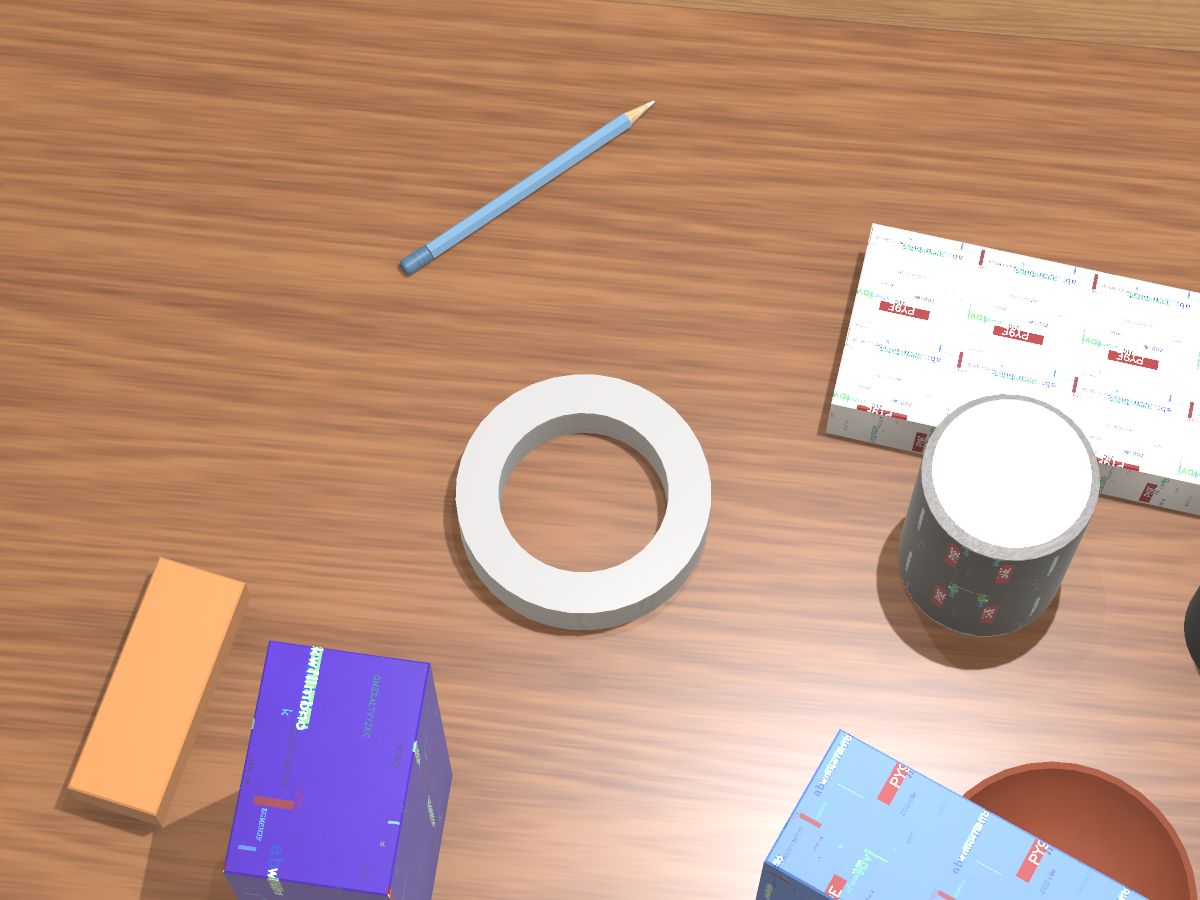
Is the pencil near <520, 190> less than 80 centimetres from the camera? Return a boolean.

False

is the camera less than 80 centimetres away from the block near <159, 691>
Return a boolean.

False

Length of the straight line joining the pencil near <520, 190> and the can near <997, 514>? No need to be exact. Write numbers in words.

Thirty centimetres

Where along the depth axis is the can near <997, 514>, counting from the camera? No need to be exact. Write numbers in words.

One hundred sixteen centimetres

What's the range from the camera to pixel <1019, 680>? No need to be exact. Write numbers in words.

One hundred twenty-four centimetres

